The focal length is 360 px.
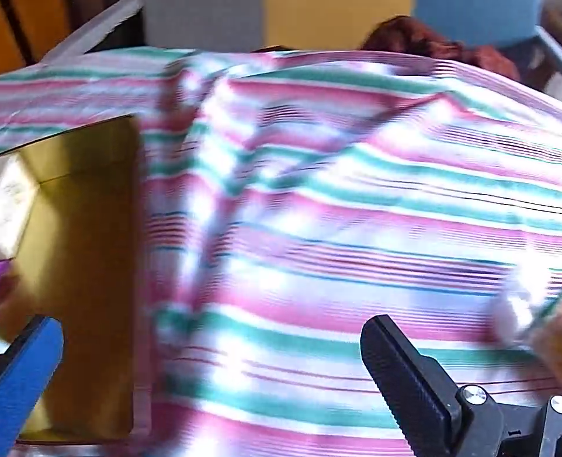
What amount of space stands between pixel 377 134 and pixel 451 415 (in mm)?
310

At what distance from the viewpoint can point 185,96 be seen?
37.8cm

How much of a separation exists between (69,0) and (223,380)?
1.54 m

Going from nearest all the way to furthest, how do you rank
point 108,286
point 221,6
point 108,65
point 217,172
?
point 108,286
point 217,172
point 108,65
point 221,6

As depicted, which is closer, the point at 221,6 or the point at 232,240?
the point at 232,240

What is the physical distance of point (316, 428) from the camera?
0.637ft

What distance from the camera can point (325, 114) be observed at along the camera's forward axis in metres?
0.38

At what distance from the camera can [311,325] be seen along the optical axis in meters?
0.24

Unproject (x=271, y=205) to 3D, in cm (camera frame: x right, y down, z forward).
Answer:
(-0.8, -1.9, 29.2)

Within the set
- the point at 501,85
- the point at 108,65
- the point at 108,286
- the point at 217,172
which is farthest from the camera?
the point at 108,65

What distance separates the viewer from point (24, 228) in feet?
0.94

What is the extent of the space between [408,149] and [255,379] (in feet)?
0.87

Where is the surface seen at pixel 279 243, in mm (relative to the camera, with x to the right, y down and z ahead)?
(-1, 12, 272)

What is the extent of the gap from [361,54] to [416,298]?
36.7 cm

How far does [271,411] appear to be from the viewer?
19.9cm

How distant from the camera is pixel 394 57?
0.45 metres

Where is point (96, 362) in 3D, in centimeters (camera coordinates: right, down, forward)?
(-12.4, 9.6, 21.5)

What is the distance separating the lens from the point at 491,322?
0.24m

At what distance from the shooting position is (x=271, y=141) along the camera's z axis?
0.35m

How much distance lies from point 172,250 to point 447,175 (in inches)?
10.60

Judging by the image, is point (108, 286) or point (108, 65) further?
point (108, 65)

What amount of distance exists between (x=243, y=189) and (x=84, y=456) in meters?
0.24

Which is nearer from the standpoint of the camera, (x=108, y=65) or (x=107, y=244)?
(x=107, y=244)
